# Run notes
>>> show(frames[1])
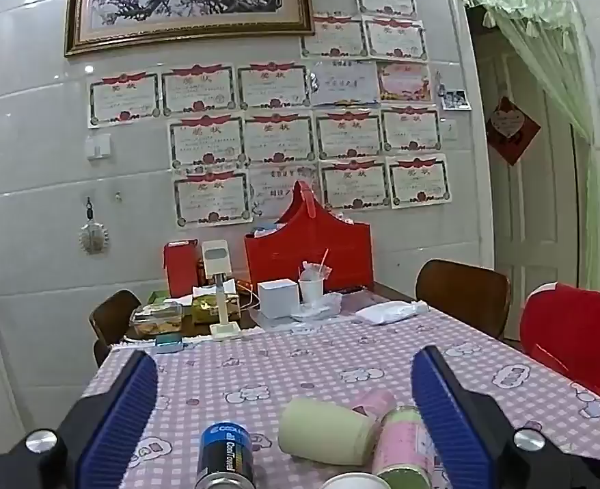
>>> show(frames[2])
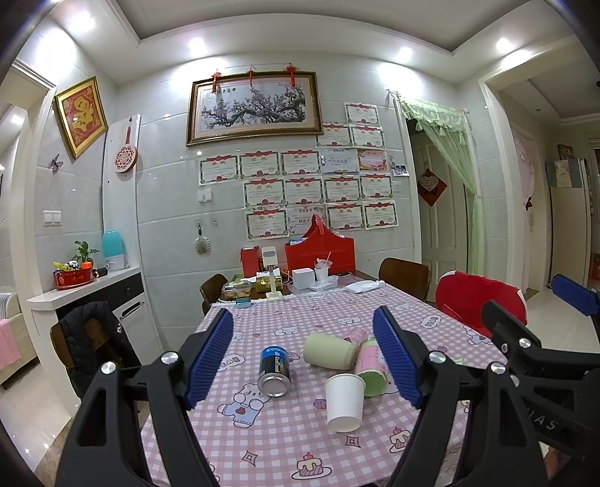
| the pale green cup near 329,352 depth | 0.47 metres |
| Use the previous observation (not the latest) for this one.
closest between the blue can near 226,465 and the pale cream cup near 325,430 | The blue can |
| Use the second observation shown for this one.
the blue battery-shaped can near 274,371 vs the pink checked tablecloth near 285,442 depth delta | 0.12 metres |
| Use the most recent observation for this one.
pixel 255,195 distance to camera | 1.51 metres |
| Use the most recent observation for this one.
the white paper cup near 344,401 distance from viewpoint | 0.31 metres |
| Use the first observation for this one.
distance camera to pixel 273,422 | 0.61 metres |
